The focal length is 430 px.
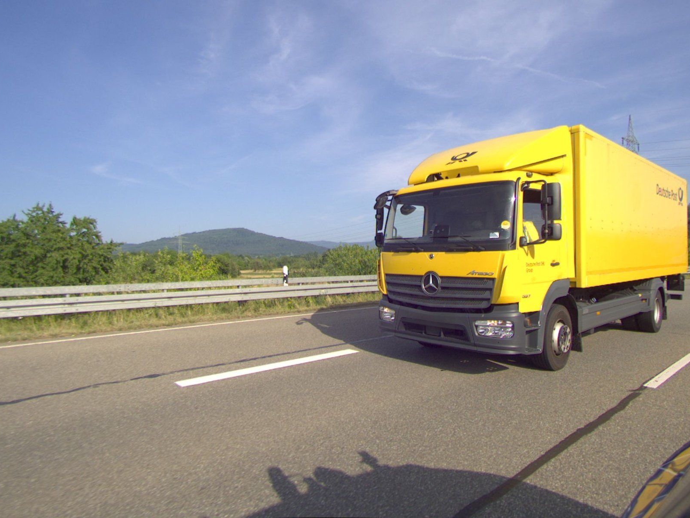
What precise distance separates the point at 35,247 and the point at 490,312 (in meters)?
41.5

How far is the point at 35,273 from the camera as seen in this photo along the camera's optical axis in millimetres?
34502

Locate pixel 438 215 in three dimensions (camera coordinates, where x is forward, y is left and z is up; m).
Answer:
(7.65, -1.66, 0.74)

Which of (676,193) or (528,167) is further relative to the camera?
(676,193)

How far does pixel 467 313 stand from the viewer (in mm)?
5694

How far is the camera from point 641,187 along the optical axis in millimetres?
8060

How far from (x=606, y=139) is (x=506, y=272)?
3126mm

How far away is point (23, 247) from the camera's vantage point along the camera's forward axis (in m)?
35.1

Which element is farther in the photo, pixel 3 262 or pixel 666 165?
pixel 3 262

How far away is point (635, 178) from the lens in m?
7.80

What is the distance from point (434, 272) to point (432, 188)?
122 cm

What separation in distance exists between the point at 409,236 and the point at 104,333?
20.2ft

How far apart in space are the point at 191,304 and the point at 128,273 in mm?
5110

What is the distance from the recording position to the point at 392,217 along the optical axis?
7.33m

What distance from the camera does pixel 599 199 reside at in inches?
255

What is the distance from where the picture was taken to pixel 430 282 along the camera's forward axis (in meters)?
6.38

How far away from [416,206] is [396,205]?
0.85 m

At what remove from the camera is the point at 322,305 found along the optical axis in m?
12.3

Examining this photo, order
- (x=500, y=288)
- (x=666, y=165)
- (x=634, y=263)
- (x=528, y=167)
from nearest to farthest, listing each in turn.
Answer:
(x=500, y=288), (x=528, y=167), (x=634, y=263), (x=666, y=165)

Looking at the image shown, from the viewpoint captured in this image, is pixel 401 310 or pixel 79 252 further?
pixel 79 252

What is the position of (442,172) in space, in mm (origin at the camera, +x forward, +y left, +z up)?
(6611, -1497, 1266)

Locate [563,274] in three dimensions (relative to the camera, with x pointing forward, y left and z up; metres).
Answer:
(5.95, -2.97, -0.21)

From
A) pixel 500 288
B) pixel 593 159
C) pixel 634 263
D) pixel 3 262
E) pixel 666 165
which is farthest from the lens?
pixel 3 262
